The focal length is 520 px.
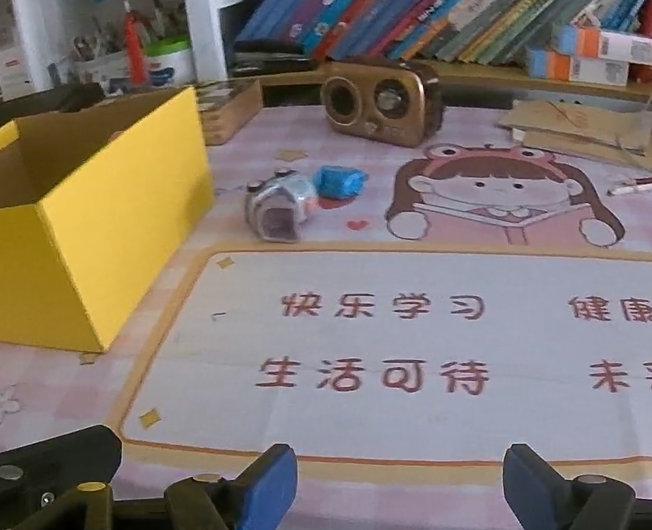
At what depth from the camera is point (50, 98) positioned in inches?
31.00

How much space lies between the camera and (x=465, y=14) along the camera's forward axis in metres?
0.688

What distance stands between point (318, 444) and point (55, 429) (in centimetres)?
16.9

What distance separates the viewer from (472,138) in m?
0.578

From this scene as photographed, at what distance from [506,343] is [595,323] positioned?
0.066 meters

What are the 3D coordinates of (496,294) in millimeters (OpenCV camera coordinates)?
(115, 19, 345)

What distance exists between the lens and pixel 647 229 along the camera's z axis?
1.305 feet

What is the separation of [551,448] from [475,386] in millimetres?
58

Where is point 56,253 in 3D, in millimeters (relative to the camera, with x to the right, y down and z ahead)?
(-163, -11, 291)

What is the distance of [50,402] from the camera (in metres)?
0.307

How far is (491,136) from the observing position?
1.898 feet

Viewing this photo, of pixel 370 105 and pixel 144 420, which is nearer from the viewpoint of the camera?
pixel 144 420

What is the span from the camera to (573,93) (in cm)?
65.0

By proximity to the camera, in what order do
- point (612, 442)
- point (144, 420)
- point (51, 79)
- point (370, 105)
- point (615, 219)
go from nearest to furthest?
1. point (612, 442)
2. point (144, 420)
3. point (615, 219)
4. point (370, 105)
5. point (51, 79)

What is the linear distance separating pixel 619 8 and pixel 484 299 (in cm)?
57.9

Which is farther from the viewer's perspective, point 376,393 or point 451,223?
point 451,223

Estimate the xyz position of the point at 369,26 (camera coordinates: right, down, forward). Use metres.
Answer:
(0.055, -0.355, 0.728)

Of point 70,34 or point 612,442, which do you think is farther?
point 70,34

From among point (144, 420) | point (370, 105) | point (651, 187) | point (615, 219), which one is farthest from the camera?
point (370, 105)

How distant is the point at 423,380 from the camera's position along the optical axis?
0.290 m

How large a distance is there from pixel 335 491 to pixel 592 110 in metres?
0.601

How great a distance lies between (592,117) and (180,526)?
67.9cm

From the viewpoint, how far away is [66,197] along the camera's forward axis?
295 mm
